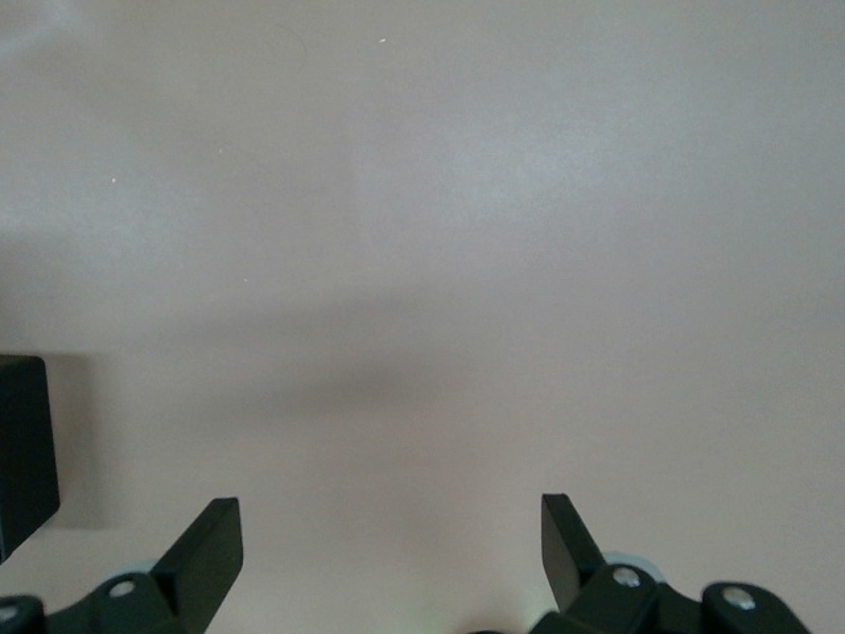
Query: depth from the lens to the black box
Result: 63.8 centimeters
